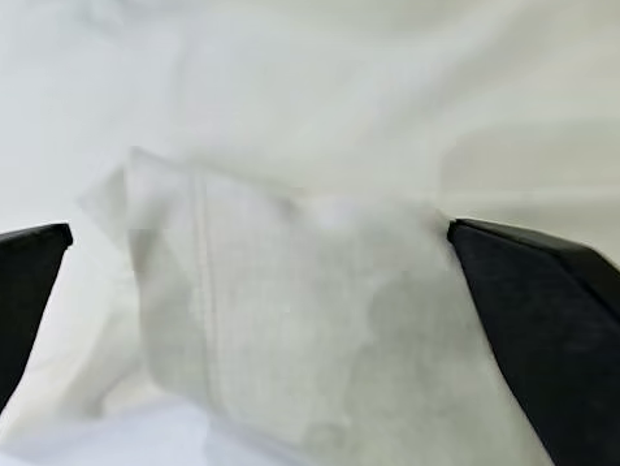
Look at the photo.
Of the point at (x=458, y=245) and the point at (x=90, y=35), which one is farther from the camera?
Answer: The point at (x=90, y=35), it's more distant.
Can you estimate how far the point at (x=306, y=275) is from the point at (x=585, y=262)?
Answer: That's roughly 6 centimeters.
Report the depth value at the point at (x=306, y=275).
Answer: Roughly 10 centimeters from the viewpoint.
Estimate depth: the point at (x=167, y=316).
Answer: The camera is 10 centimeters from the point at (x=167, y=316).
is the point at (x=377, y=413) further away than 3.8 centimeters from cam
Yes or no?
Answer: Yes.
